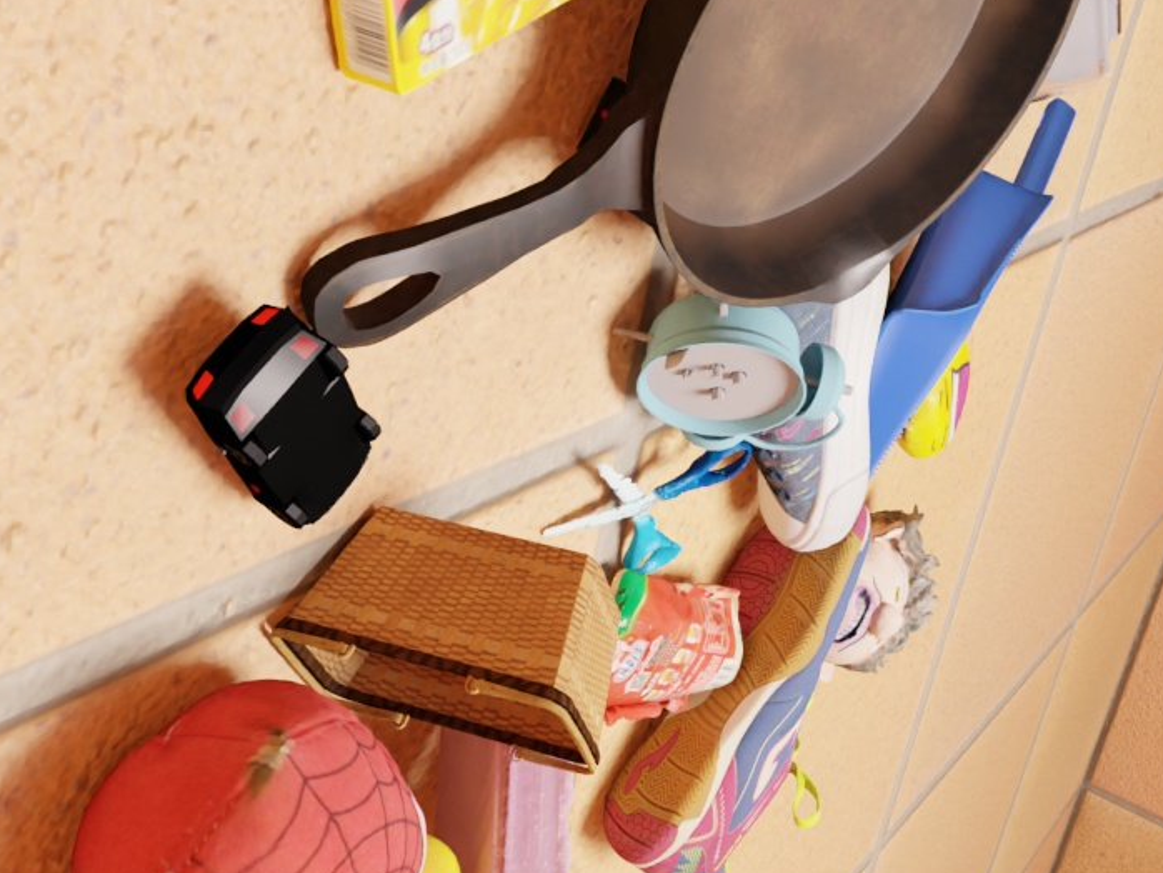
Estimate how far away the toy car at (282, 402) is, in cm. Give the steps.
Edge pixels: (218, 345), (354, 481)
Physical size ≈ 5.9 cm
Size in pixels = √((354 - 218)² + (481 - 345)²) = 192 px
Focal length ≈ 1530 px
Depth = focal length × physical size / size in pixels = 1530 × 5.9 / 192 = 47.0 cm
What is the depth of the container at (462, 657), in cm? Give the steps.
Edge pixels: (267, 623), (603, 712)
Physical size ≈ 12.4 cm
Size in pixels = √((603 - 267)² + (712 - 623)²) = 348 px
Depth = focal length × physical size / size in pixels = 1530 × 12.4 / 348 = 54.5 cm
